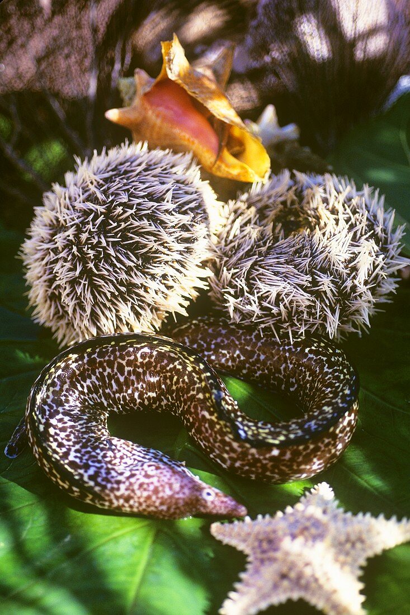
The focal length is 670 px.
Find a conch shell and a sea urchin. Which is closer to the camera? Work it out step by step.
Conch shell: pixel (194, 117), depth ≈ 40.9 cm
Sea urchin: pixel (119, 243), depth ≈ 35.8 cm
Depths: 35.8 < 40.9
Closer: sea urchin
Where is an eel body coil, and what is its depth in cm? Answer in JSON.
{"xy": [197, 407], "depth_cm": 34.4}
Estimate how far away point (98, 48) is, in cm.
45.6
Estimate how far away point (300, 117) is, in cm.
50.5
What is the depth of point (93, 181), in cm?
36.5
